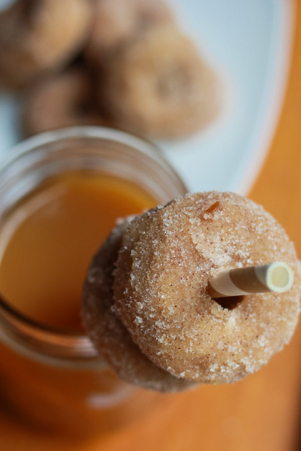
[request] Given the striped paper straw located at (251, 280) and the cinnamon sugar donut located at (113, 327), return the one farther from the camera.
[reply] cinnamon sugar donut
